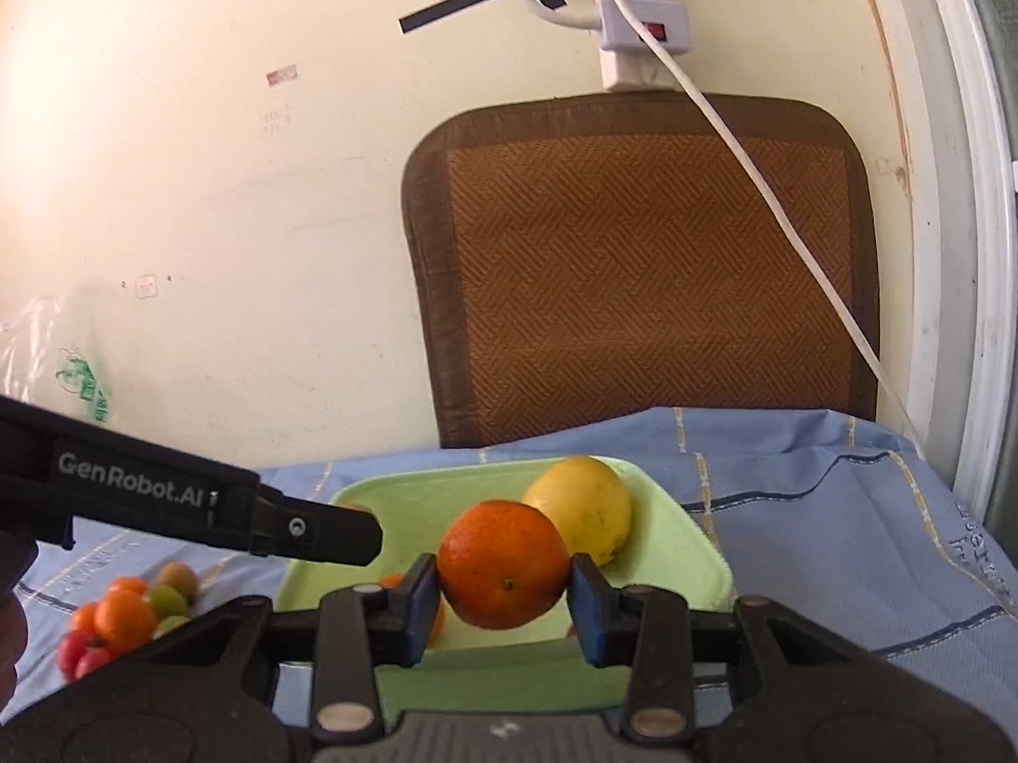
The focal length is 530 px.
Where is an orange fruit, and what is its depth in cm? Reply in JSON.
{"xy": [503, 560], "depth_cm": 12.7}
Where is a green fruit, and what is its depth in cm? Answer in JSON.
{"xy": [164, 598], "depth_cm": 23.9}
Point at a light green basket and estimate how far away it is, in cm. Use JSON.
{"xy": [531, 668], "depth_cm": 15.6}
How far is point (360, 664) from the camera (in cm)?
7.0
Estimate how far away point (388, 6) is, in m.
0.333
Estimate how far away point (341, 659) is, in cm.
7.1
